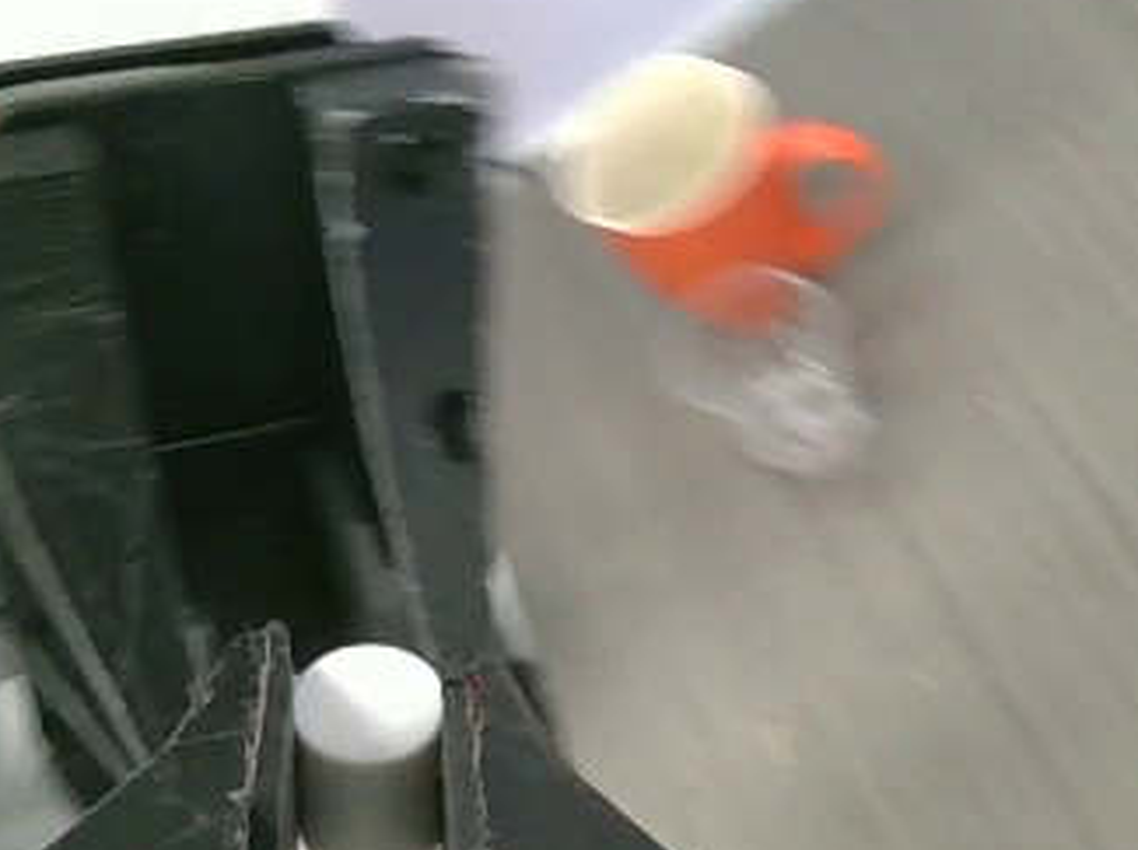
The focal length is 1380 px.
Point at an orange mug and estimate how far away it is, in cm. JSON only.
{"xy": [681, 159], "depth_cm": 57.2}
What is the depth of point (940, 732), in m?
0.493
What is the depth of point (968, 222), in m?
0.574
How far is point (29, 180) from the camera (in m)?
0.149
